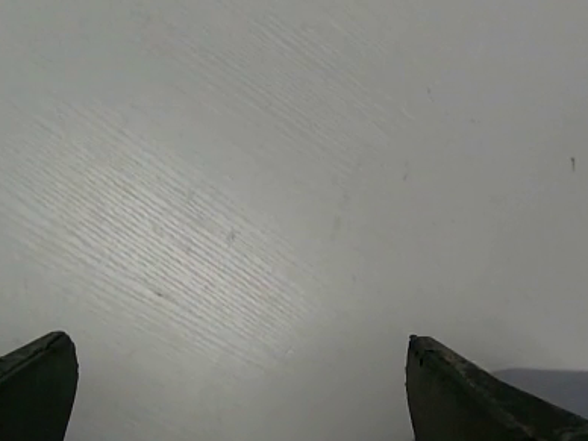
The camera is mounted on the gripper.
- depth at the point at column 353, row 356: 35.0 centimetres
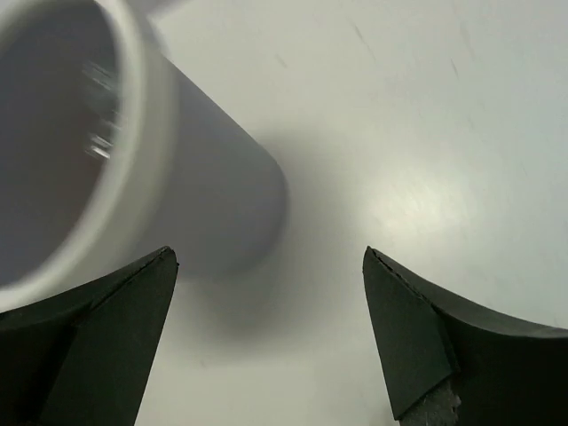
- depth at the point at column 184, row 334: 47.1 centimetres
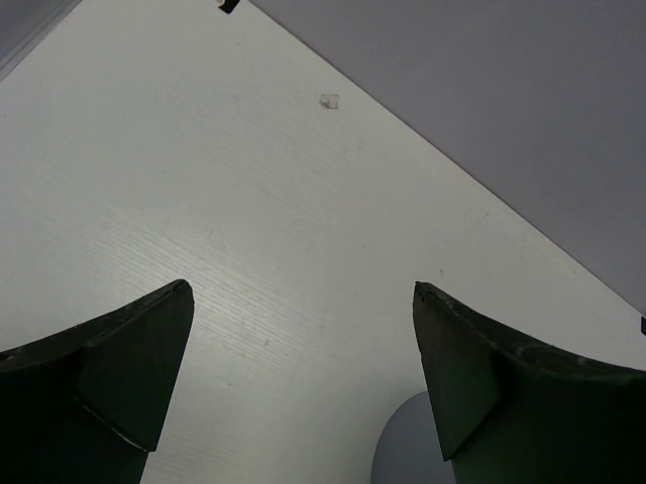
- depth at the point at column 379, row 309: 46.9 centimetres
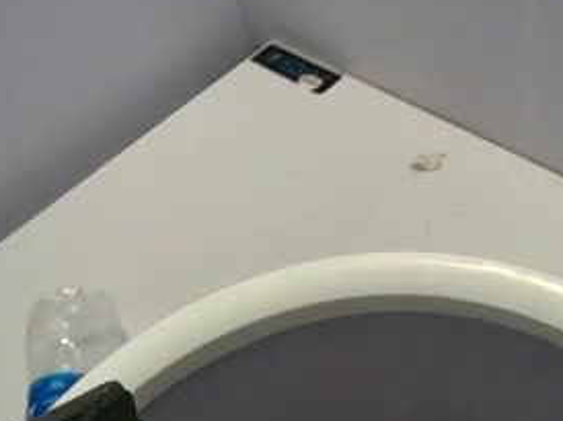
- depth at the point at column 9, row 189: 81.4 centimetres
